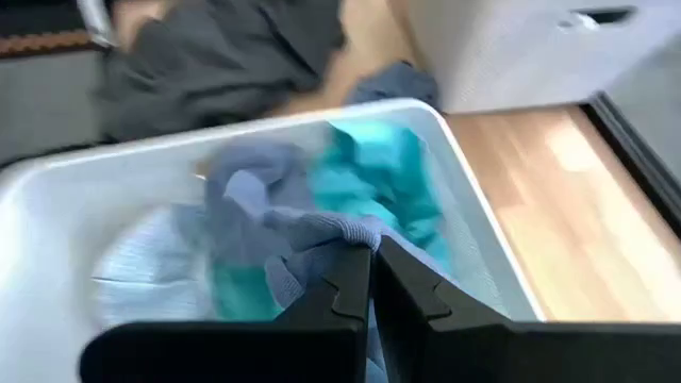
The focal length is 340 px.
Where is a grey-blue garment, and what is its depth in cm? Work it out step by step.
Position in the image: (400, 81)
Edge pixels: (361, 81), (436, 85)
Size in the image = sqrt((436 - 361)^2 + (85 - 81)^2) = 75 px
Real size: about 11.7 cm
Distance = focal length * real size / size in the image = 340 * 11.7 / 75 = 53.0 cm
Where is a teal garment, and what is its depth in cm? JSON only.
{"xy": [369, 181], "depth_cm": 29.0}
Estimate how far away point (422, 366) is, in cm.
6.2
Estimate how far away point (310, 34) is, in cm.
51.6
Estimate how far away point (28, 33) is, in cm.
53.7
